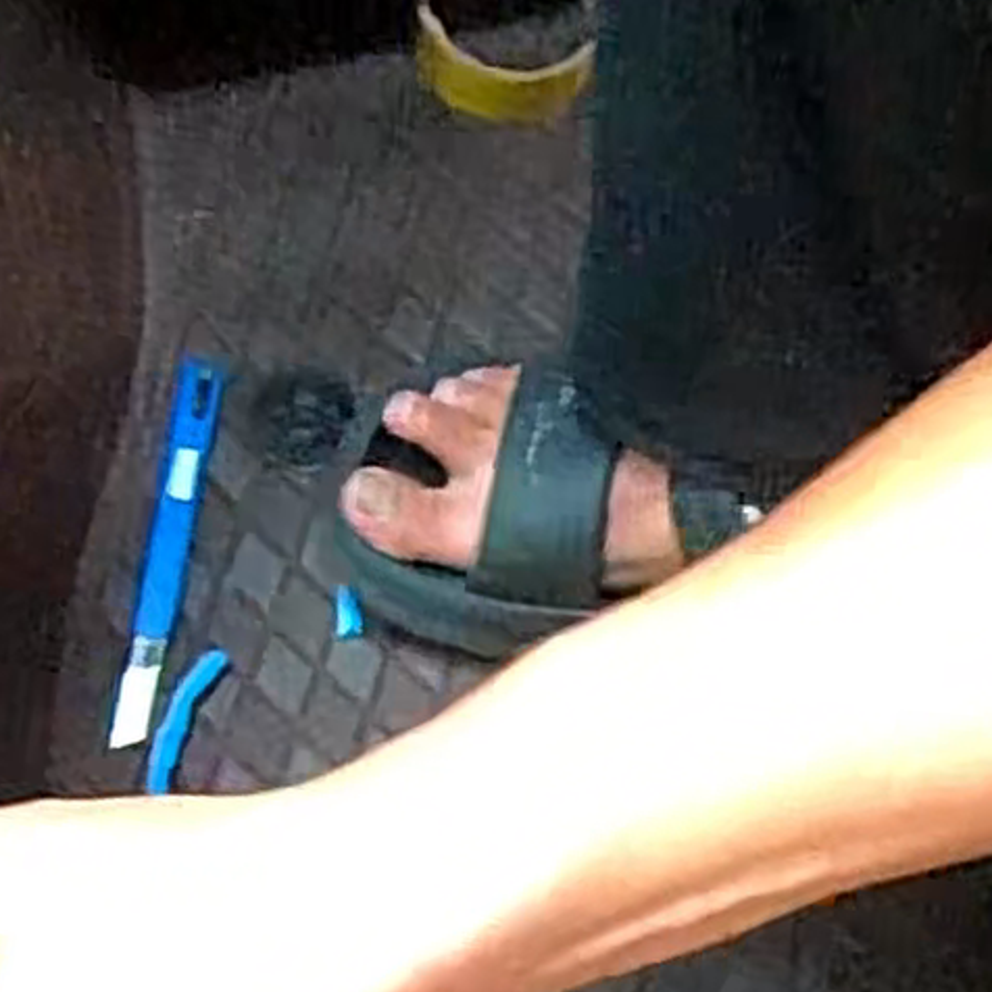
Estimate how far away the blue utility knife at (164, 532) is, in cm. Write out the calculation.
Edge pixels: (203, 362), (129, 748)
Physical size parallel to the image plane ~ 15.1 cm
Size in pixels = sqrt((203 - 129)**2 + (748 - 362)**2) = 393 px
Focal length ~ 1480 px
Depth = focal length * physical size / size in pixels = 1480 * 15.1 / 393 = 56.9 cm
